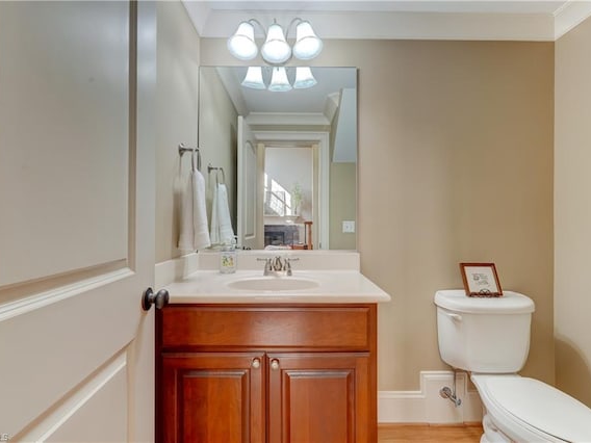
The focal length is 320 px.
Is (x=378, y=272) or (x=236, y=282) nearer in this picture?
(x=236, y=282)

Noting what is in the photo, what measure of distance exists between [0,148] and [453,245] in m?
1.86

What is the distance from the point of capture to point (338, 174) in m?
1.80

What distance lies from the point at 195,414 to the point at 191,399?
0.17 feet

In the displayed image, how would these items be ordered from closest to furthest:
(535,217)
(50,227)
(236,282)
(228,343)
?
(50,227)
(228,343)
(236,282)
(535,217)

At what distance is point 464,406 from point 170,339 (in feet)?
5.23

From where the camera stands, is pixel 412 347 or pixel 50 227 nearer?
pixel 50 227

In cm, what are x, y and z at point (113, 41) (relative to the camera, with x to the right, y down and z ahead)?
(-37, -37, 65)

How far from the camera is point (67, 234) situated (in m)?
0.51

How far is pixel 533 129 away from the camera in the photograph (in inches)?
69.5

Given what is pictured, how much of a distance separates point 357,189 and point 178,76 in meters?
1.06

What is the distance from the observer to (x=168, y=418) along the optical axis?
3.69 ft

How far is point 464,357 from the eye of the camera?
1.53m

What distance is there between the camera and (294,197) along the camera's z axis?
6.03 feet

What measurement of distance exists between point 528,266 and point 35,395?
2.12 metres

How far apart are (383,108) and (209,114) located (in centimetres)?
97

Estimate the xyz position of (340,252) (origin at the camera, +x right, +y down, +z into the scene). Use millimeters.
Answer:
(252, 170, 1765)

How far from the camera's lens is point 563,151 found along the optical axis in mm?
1715

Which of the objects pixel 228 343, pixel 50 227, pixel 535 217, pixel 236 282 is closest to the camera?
pixel 50 227

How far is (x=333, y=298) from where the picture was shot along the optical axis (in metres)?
1.15

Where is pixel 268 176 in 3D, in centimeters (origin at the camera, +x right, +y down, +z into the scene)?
(-15, -26, 185)

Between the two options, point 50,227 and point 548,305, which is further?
point 548,305

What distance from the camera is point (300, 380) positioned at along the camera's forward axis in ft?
3.76
